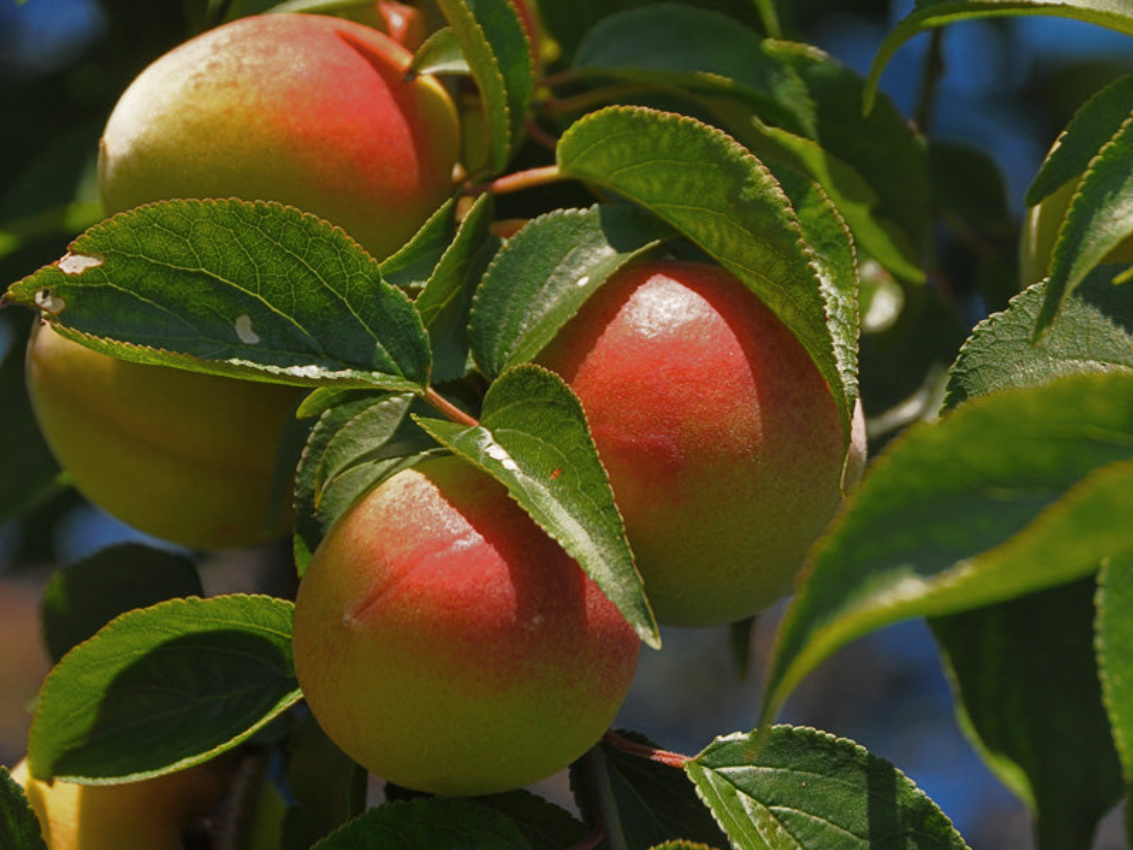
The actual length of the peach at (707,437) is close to 1.9 inches.
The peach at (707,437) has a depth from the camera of 10.1 inches.
